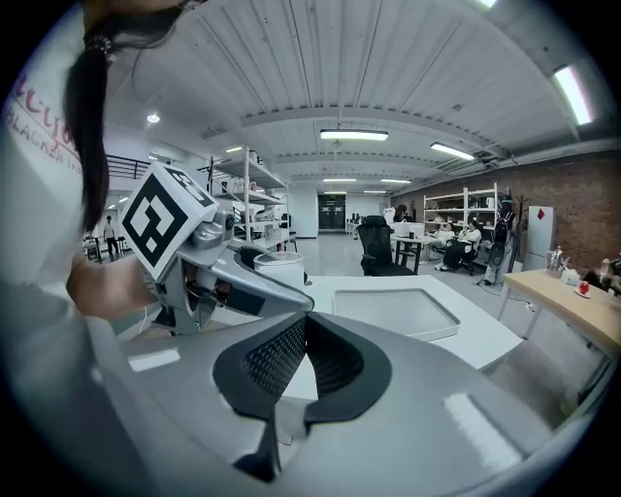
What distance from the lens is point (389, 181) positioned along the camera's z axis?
4342 millimetres

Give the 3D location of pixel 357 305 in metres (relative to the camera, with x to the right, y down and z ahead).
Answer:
(0.154, 0.198, 0.455)

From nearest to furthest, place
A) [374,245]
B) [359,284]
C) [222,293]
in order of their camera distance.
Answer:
[222,293]
[359,284]
[374,245]

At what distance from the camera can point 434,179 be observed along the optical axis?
4043 millimetres

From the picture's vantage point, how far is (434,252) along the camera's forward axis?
3.739 m

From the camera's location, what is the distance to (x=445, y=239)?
266.0cm

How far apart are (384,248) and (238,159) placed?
7.181ft

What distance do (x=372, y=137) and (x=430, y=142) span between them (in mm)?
1675

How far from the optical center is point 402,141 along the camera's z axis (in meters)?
2.523

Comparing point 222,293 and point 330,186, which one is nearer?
point 222,293

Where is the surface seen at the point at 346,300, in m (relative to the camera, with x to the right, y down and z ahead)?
(0.125, 0.192, 0.488)

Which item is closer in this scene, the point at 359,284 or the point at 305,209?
the point at 359,284

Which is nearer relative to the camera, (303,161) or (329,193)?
(303,161)

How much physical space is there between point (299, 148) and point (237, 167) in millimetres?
2097

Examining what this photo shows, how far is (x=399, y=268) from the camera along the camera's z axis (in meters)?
1.624

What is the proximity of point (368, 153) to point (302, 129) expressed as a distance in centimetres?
202.9

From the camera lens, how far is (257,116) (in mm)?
1845

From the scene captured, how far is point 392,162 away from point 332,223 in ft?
8.782

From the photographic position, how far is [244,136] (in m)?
2.159

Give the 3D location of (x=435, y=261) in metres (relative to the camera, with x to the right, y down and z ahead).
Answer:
(3.118, 0.400, 3.030)

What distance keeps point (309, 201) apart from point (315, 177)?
86.2 cm

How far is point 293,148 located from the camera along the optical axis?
3.205 meters

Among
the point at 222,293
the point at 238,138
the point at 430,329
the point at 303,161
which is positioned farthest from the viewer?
the point at 303,161
